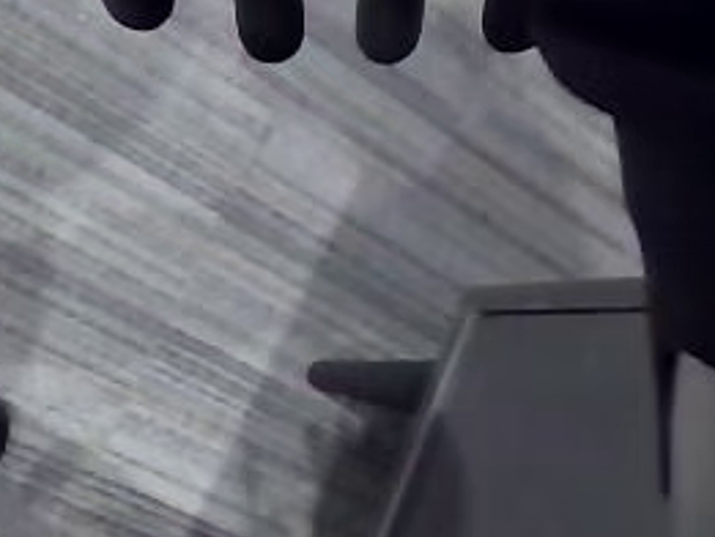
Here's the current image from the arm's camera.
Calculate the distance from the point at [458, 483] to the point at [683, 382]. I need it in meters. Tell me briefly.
Between the point at [458, 483] and the point at [683, 382], the distance is 0.352 meters.
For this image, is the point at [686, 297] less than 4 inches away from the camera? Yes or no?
Yes.
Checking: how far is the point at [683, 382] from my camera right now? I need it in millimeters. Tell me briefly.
The point at [683, 382] sits 66 millimeters from the camera.
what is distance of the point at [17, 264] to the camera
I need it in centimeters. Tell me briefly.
From the viewpoint of this photo, the point at [17, 264] is 57.0 centimeters away.
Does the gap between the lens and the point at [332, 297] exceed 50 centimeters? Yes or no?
Yes.
